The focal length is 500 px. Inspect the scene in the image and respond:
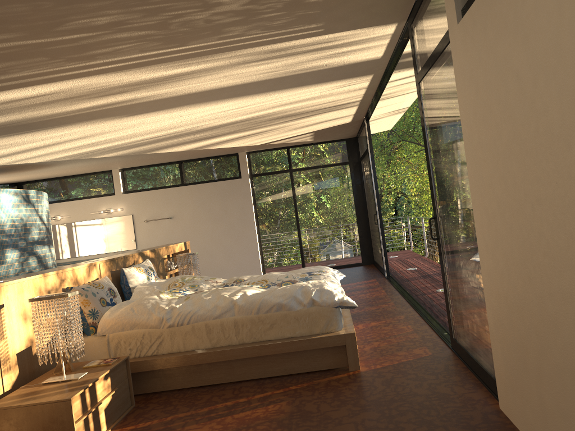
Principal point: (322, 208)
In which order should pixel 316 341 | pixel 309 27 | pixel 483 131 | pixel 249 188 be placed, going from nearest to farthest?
pixel 483 131, pixel 309 27, pixel 316 341, pixel 249 188

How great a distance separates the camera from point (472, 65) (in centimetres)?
232

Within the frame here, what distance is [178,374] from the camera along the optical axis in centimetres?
360

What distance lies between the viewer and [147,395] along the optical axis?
356cm

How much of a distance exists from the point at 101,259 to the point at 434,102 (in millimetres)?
3355

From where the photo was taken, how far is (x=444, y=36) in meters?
2.80

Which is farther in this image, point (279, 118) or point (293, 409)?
point (279, 118)

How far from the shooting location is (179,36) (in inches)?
111

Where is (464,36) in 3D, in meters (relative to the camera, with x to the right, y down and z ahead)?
(0.68, -0.82, 2.38)

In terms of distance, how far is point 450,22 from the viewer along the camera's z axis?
101 inches

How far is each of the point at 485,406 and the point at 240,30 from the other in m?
2.55

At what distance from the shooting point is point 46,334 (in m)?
2.96

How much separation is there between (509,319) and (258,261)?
7557 millimetres

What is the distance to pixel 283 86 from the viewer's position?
450 centimetres

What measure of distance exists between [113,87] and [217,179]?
20.8 feet

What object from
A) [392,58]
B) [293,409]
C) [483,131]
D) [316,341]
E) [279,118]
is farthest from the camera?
[279,118]

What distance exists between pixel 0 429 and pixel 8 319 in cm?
68

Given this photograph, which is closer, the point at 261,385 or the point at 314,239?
the point at 261,385

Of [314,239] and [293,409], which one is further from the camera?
[314,239]

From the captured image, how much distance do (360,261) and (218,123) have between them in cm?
517

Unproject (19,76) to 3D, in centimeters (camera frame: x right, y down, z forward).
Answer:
(-166, -72, 273)

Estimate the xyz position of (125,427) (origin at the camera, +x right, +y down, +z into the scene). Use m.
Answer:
(-1.20, 1.34, 3.03)

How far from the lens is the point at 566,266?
166 centimetres
